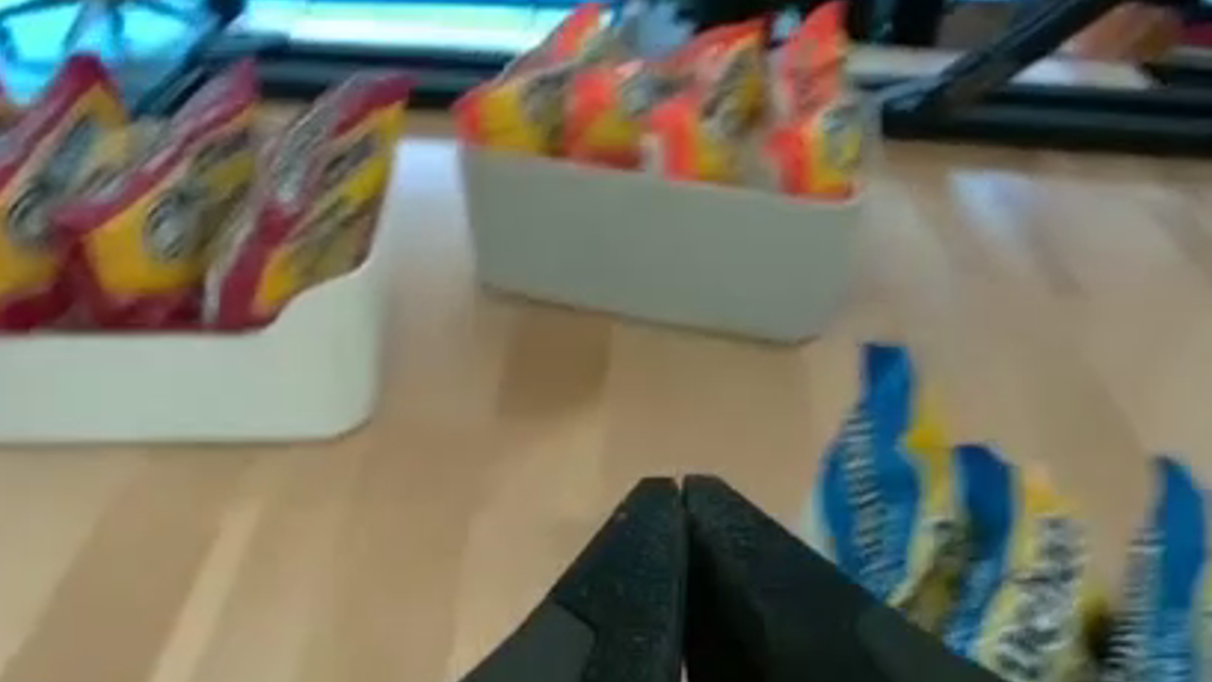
Query: Edge to edge, how wide is the red Maruchan packet at (x=294, y=241)?
Result: approx. 4.4 cm
